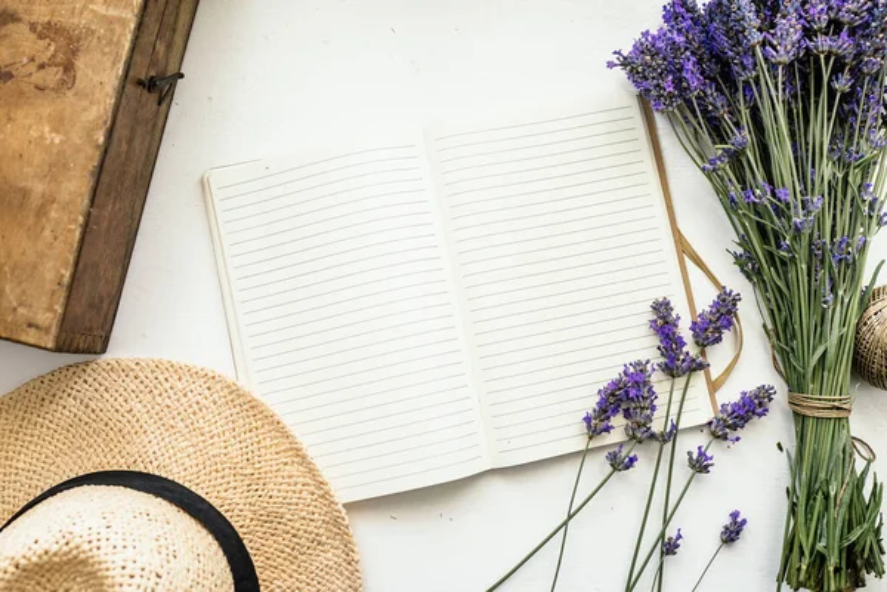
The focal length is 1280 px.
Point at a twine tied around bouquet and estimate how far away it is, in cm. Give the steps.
Pixel: (821, 406)
Opposite edges: (788, 403), (852, 407)
Span in pixels = sqrt((852 - 788)^2 + (407 - 403)^2) = 64 px
Real span ≈ 3.8 cm
Depth = focal length * real span / span in pixels = 1280 * 3.8 / 64 = 76.0 cm
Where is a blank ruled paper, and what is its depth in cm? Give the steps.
Pixel: (445, 292)
Opposite edges: (232, 341), (671, 239)
Span in pixels = sqrt((671 - 232)^2 + (341 - 239)^2) = 451 px
Real span ≈ 28.4 cm
Depth = focal length * real span / span in pixels = 1280 * 28.4 / 451 = 80.6 cm
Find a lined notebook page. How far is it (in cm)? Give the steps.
Pixel: (558, 267)
Opposite edges: (555, 119), (558, 453)
Span in pixels = sqrt((558 - 555)^2 + (453 - 119)^2) = 334 px
Real span ≈ 21.2 cm
Depth = focal length * real span / span in pixels = 1280 * 21.2 / 334 = 81.2 cm
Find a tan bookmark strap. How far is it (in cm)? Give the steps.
Pixel: (719, 286)
Opposite edges: (682, 233), (732, 372)
Span in pixels = sqrt((732 - 682)^2 + (372 - 233)^2) = 148 px
Real span ≈ 9.4 cm
Depth = focal length * real span / span in pixels = 1280 * 9.4 / 148 = 81.3 cm
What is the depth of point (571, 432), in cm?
80.8
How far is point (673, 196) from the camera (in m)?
0.823
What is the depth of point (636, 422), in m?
0.793
